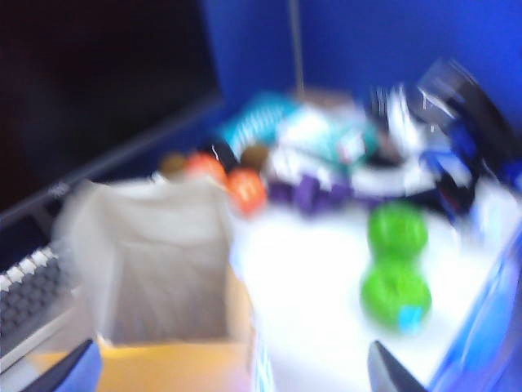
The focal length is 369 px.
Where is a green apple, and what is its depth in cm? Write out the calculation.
Pixel: (397, 232)
Edges: (369, 231), (427, 231)
Apparent size = 427 - 369 = 58 px
True size ≈ 7.5 cm
Depth = focal length × true size / apparent size = 369 × 7.5 / 58 = 47.7 cm
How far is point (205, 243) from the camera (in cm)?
32.7
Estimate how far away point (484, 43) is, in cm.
68.8
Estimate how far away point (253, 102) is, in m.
0.90
